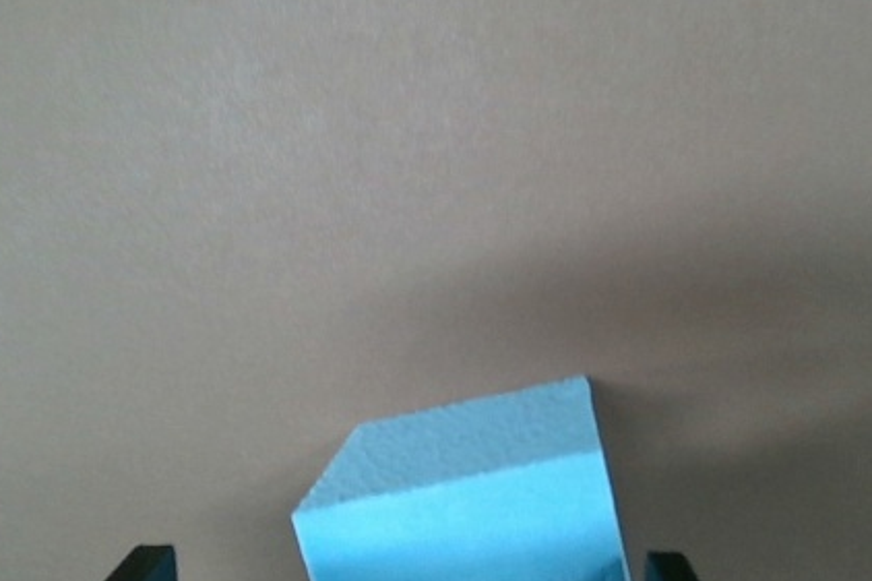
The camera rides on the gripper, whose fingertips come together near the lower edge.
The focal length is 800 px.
Need the left-right offset of the blue block wrt the fingertips. Report lengths in cm. Leave out the unit. Use signs: + is left. Answer: -0.8
For the blue block, give the up-or-down offset from the gripper's boresight in the wrist image. Report lengths in cm. Leave out the unit. Positive means up. Answer: +1.4
